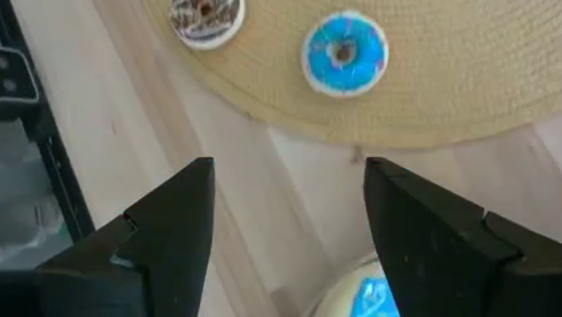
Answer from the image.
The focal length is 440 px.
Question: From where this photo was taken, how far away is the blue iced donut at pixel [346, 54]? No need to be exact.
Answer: Approximately 26 centimetres.

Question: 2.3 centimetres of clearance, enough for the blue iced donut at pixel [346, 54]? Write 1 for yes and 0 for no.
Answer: 0

